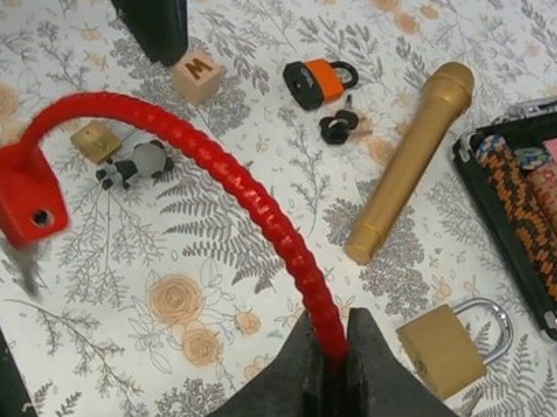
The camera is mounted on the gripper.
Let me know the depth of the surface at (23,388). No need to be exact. Depth: 40 centimetres.
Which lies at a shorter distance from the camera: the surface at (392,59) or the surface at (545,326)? The surface at (545,326) is in front.
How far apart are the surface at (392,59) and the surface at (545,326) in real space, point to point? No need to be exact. Roughly 31 centimetres in a straight line.
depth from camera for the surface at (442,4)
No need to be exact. It's 67 centimetres away.
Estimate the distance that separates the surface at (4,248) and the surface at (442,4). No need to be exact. Close to 52 centimetres.
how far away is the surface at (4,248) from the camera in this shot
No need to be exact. Maybe 44 centimetres.
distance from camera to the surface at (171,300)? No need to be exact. The depth is 45 centimetres.
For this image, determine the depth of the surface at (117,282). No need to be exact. That's 45 centimetres.
